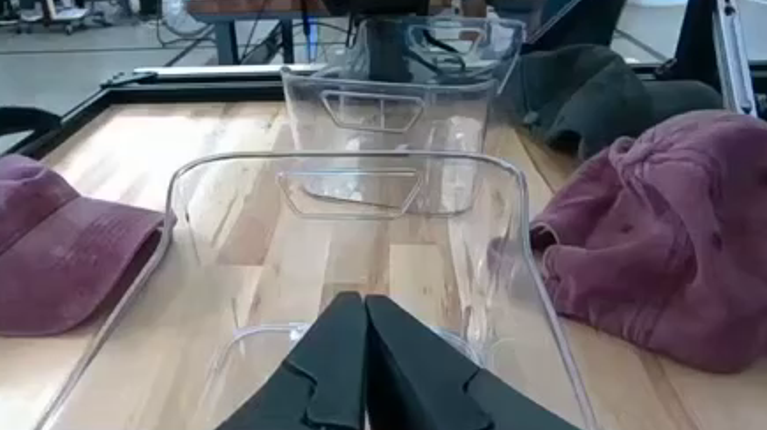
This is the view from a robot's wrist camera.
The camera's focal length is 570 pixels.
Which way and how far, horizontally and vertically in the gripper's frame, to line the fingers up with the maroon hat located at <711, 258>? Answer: right: 0.191 m; down: 0.060 m
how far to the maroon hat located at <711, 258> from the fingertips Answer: 0.265 m
